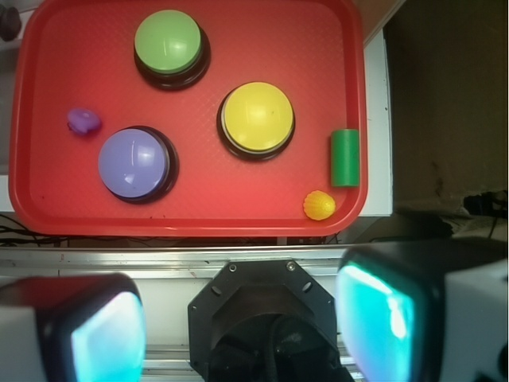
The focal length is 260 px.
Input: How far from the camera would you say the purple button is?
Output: 27.0 cm
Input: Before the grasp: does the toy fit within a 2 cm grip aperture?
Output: no
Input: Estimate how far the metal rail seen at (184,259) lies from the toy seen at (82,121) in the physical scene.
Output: 18.9 cm
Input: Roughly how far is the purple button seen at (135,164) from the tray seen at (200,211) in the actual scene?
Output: 8.7 cm
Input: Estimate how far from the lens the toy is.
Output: 27.9 cm
